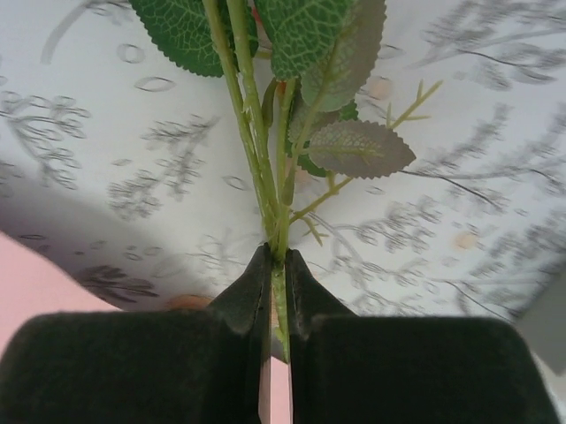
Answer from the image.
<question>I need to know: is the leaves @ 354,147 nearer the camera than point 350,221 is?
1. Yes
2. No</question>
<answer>1.</answer>
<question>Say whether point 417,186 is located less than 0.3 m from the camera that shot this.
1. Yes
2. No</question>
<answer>1.</answer>
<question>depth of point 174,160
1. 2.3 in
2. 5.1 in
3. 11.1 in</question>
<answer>2.</answer>
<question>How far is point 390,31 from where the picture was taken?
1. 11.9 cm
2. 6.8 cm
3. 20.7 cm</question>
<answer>1.</answer>
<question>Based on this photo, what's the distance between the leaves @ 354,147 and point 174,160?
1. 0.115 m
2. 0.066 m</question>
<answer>2.</answer>
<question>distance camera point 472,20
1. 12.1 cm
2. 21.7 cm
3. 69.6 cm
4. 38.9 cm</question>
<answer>1.</answer>
